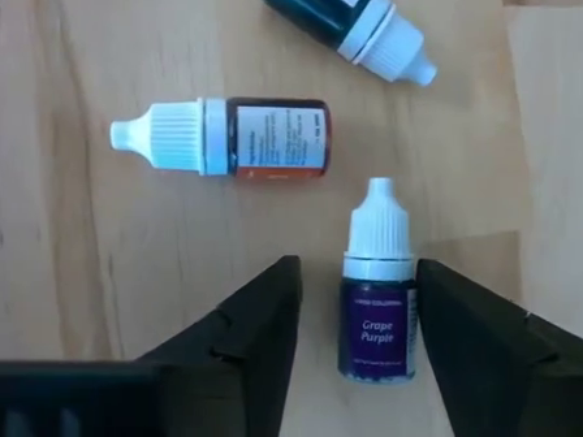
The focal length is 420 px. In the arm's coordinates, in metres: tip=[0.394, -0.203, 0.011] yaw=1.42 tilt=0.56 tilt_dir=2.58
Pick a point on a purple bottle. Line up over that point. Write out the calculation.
Purple bottle: at (379, 315)
Where the gripper would land: (364, 281)
Gap right in the image ~ -0.002 m
Gap up in the image ~ -0.006 m
Image right, in the arm's axes = (cos(yaw), sin(yaw)) = (cos(1.42), sin(1.42)) = (0.150, 0.989)
Image up, in the arm's axes = (-sin(yaw), cos(yaw)) = (-0.989, 0.150)
Move = gap right * image right + gap up * image up = -0.002 * (0.150, 0.989) + (-0.006) * (-0.989, 0.150) = (0.006, -0.003) m
Target = tip + move = (0.394, -0.203) + (0.006, -0.003) = (0.400, -0.206) m
Distance to move = sqrt(0.006**2 + (-0.003)**2) = 0.007 m
Lined up already (within 0.02 m)? 0.007 < 0.02, so yes
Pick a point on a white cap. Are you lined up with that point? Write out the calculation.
White cap: at (176, 135)
Where the gripper would land: (364, 281)
Gap right in the image ~ -0.046 m
Gap up in the image ~ 0.031 m
Image right, in the arm's axes = (cos(yaw), sin(yaw)) = (cos(1.42), sin(1.42)) = (0.150, 0.989)
Image up, in the arm's axes = (-sin(yaw), cos(yaw)) = (-0.989, 0.150)
Move = gap right * image right + gap up * image up = -0.046 * (0.150, 0.989) + 0.031 * (-0.989, 0.150) = (-0.038, -0.041) m
Target = tip + move = (0.394, -0.203) + (-0.038, -0.041) = (0.356, -0.244) m
Distance to move = sqrt((-0.038)**2 + (-0.041)**2) = 0.056 m
Lined up (within 0.02 m)? 0.056 >= 0.02, so no
